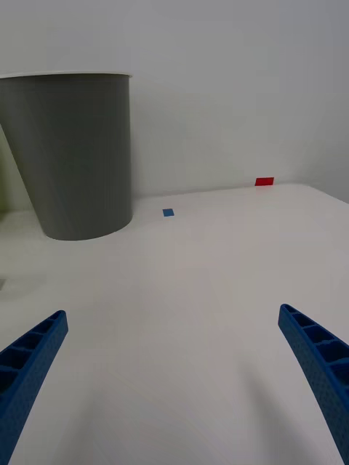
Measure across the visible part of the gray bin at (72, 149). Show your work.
Physical span ≈ 23.3 cm
Opposite edges: (64, 73), (66, 240)
Span in the image = √((66 − 64)² + (240 − 73)²) = 167 px
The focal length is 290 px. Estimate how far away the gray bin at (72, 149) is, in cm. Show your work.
Depth = focal length × physical span / span in the image = 290 × 23.3 / 167 = 40.5 cm
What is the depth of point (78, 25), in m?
0.477
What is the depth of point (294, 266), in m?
0.350
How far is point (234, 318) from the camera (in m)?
0.273
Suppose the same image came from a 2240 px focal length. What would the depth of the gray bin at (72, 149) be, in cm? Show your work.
Depth = focal length × physical span / span in the image = 2240 × 23.3 / 167 = 312.5 cm
